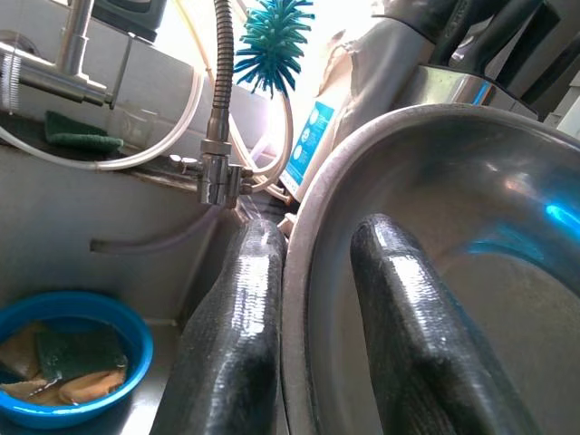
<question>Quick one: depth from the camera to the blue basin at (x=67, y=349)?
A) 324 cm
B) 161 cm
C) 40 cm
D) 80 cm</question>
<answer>C)</answer>
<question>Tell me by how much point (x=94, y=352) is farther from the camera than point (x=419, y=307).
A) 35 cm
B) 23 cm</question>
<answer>A)</answer>
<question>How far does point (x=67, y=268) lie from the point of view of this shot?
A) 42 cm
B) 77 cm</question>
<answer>A)</answer>
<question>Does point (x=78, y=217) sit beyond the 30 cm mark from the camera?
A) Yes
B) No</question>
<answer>A)</answer>
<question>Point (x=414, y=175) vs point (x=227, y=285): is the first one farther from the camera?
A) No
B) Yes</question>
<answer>B)</answer>
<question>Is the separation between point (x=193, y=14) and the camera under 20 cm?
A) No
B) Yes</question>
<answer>A)</answer>
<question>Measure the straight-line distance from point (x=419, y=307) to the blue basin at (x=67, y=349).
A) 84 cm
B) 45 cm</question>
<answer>B)</answer>
